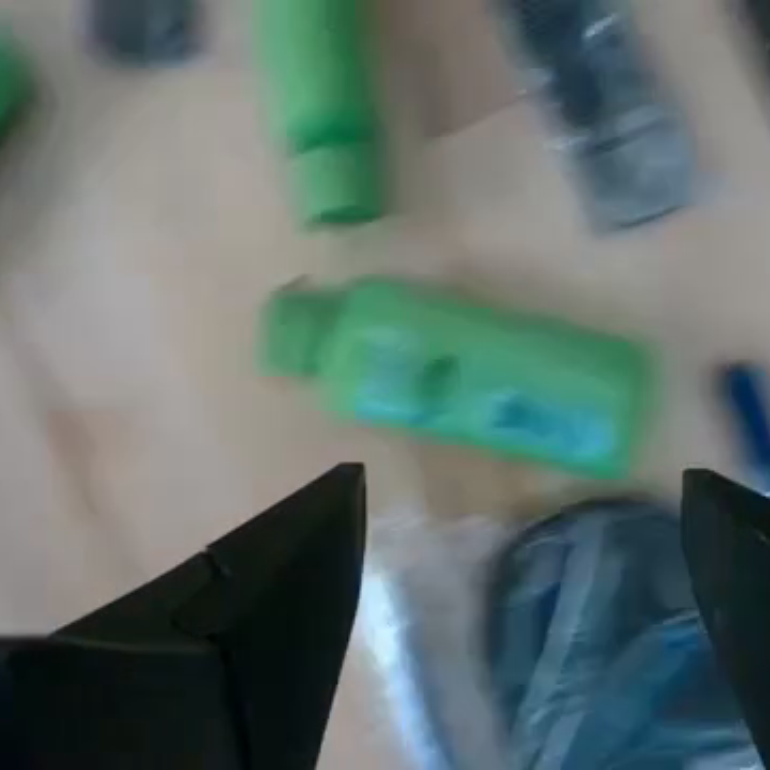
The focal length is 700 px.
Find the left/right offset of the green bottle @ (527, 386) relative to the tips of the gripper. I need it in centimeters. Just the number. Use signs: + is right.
0.6
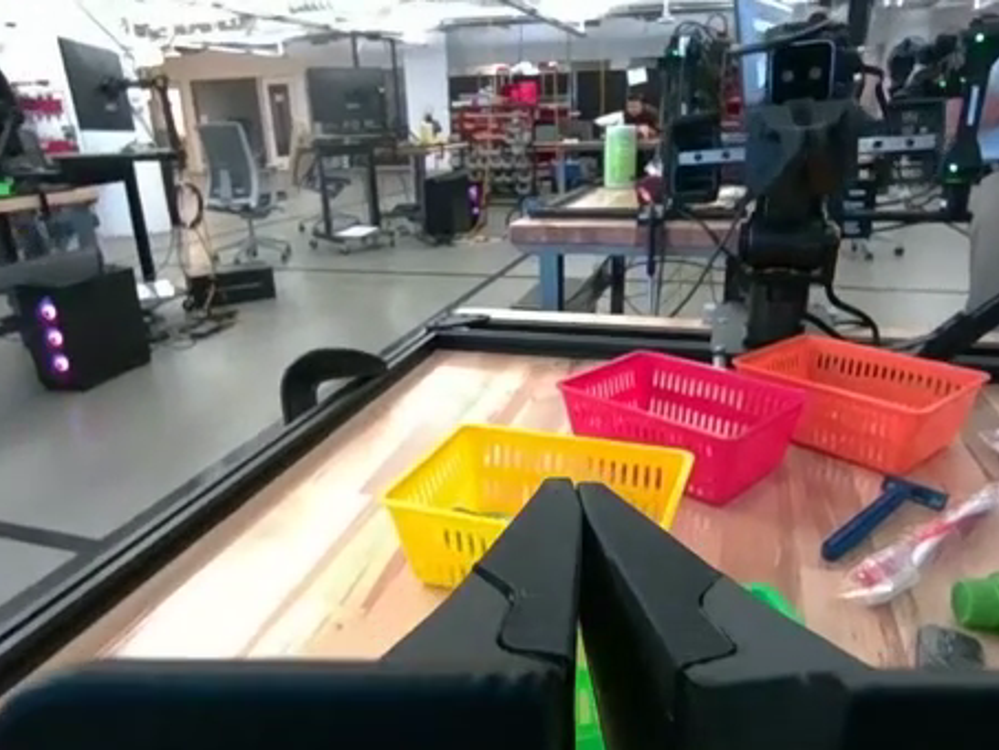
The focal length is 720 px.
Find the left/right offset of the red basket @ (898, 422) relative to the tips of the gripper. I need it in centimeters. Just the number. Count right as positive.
25.0
